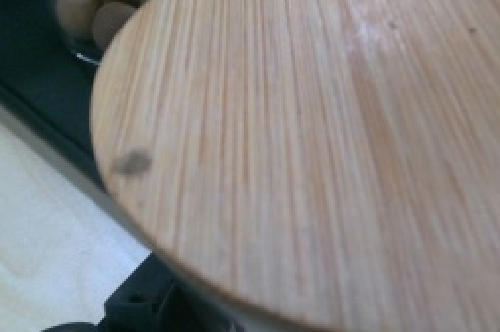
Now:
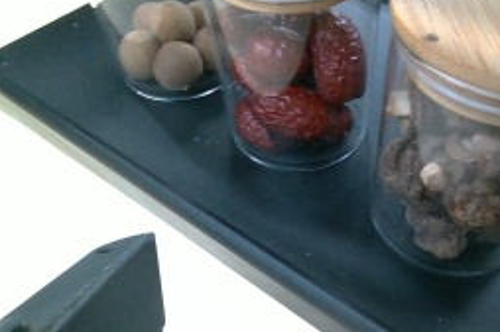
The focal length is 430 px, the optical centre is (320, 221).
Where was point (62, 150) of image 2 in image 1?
out of view
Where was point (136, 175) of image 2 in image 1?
[57, 140]
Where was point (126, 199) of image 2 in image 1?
[47, 165]
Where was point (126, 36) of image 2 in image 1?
out of view
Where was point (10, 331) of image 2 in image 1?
on the gripper
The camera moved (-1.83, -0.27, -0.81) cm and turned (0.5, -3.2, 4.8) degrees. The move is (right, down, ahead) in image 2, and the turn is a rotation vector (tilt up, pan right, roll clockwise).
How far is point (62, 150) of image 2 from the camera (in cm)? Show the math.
In image 1: out of view, so can't triangulate
Depth by eye ≈ 20.9 cm
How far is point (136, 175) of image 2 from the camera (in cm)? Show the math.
In image 1: (57, 140)
Lens distortion: small
With the camera's turn undone = (57, 140) rotated by (-0.5, 3.2, -4.8) degrees = (84, 167)
Shift in x = 84 − 136 = -52 px
Pixels from centre = 84 − 320 = -236 px
Depth = (focal length × move right − pixels from centre × move ahead) ÷ shift = (430 × (-1.83) − (-236) × (-0.81)) ÷ (-52) = (-786.9 − 191.16) ÷ (-52) = -978.06 ÷ (-52) = 18.8 cm
